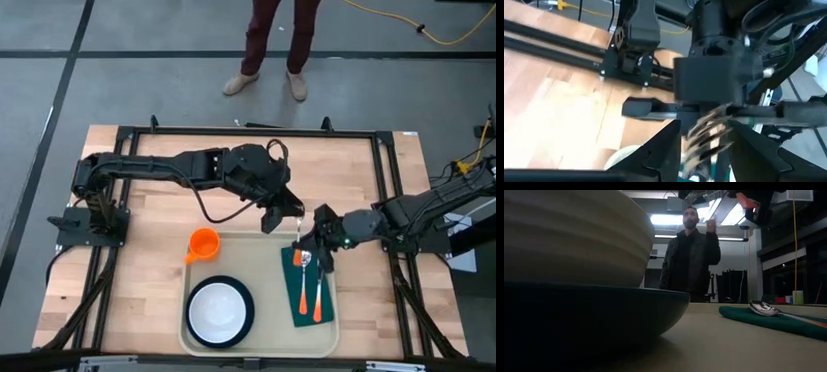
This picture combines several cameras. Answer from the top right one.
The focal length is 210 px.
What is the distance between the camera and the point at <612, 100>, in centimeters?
about 48.7 centimeters
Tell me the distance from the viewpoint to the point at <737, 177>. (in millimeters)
about 85 millimeters
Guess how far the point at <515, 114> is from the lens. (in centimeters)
about 39.8 centimeters
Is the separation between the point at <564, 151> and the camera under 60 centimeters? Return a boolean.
true
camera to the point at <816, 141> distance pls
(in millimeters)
about 1873 millimeters
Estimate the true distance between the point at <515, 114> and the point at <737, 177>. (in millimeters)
about 439 millimeters
